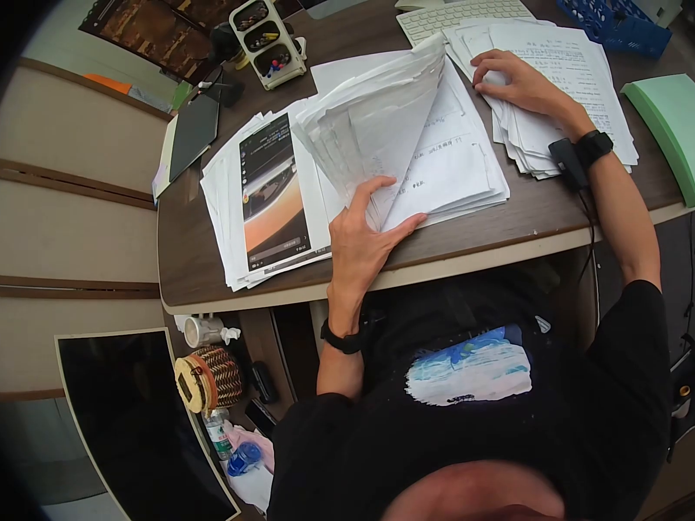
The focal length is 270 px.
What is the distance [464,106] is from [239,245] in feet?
1.485

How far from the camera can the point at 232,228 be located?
1.601 ft

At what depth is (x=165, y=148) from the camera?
2.407 ft

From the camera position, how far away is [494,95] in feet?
0.984

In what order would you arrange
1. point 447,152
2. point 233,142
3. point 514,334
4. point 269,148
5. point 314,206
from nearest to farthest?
point 514,334 → point 447,152 → point 314,206 → point 269,148 → point 233,142

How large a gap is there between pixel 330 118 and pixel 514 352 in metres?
0.341

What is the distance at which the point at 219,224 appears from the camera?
51.5 cm

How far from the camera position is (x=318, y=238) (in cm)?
41.1

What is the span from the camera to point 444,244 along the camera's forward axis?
342 mm

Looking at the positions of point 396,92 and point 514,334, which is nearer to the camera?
point 396,92

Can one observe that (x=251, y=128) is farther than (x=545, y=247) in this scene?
Yes

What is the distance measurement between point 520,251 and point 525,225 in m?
0.036

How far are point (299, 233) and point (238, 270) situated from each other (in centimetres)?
14.6

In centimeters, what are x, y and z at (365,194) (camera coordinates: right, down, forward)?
(2.1, -7.9, 31.2)

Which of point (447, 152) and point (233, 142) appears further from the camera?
point (233, 142)

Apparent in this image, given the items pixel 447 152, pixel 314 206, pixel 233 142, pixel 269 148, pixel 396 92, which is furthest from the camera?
pixel 233 142

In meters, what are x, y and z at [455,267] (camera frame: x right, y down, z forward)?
(0.142, 0.009, 0.335)

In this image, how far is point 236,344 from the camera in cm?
64.7

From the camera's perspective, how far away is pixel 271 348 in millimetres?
601

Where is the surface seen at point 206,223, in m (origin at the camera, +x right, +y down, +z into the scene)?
(-0.320, -0.083, 0.541)

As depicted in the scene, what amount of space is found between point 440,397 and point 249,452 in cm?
63.6

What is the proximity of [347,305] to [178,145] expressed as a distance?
763 millimetres

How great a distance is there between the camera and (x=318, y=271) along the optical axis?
428 mm
